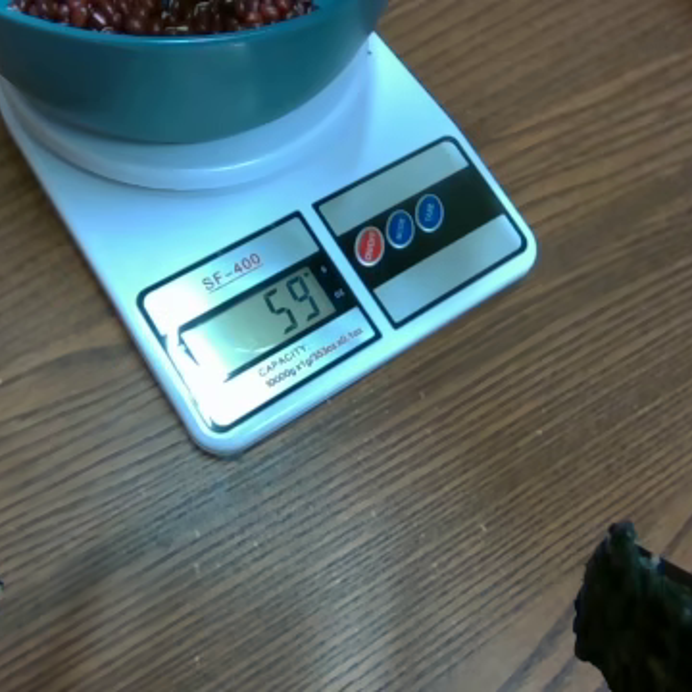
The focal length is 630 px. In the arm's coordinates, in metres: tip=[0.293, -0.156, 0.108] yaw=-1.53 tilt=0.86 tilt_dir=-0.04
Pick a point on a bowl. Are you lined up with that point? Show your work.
Bowl: at (170, 89)
Going straight down, the gripper lands at: (262, 589)
Error right in the picture ≈ -0.032 m
Error up in the picture ≈ 0.120 m
Picture right, in the arm's axes = (cos(yaw), sin(yaw)) = (cos(-1.53), sin(-1.53)) = (0.041, -0.999)
Picture up, in the arm's axes = (-sin(yaw), cos(yaw)) = (0.999, 0.041)
Move = error right × picture right + error up × picture up = -0.032 × (0.041, -0.999) + 0.120 × (0.999, 0.041) = (0.119, 0.037) m
New position = tip + move = (0.293, -0.156) + (0.119, 0.037) = (0.412, -0.119) m
Length of the move = √(0.119² + 0.037²) = 0.125 m
Lined up (within 0.02 m)? 0.125 ≥ 0.02, so no
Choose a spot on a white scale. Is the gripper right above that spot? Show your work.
White scale: at (289, 243)
Going straight down, the gripper lands at: (262, 589)
Error right in the picture ≈ 0.005 m
Error up in the picture ≈ 0.115 m
Picture right, in the arm's axes = (cos(yaw), sin(yaw)) = (cos(-1.53), sin(-1.53)) = (0.041, -0.999)
Picture up, in the arm's axes = (-sin(yaw), cos(yaw)) = (0.999, 0.041)
Move = error right × picture right + error up × picture up = 0.005 × (0.041, -0.999) + 0.115 × (0.999, 0.041) = (0.115, 0.000) m
New position = tip + move = (0.293, -0.156) + (0.115, 0.000) = (0.408, -0.156) m
Length of the move = √(0.115² + 0.000²) = 0.115 m
Lined up (within 0.02 m)? 0.115 ≥ 0.02, so no
